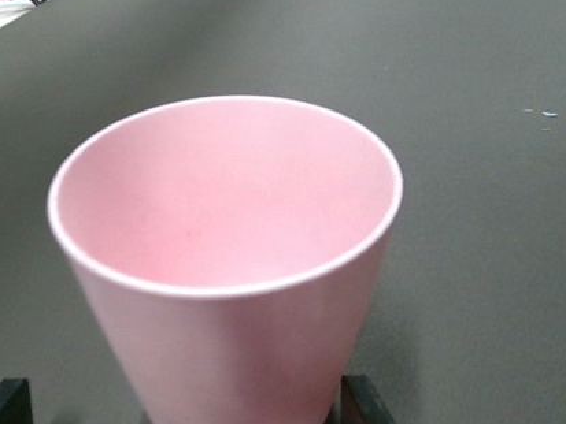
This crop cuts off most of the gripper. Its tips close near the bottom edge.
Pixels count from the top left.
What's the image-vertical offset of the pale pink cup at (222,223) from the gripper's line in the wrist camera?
60 mm up.
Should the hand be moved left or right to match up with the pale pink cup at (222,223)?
Right.
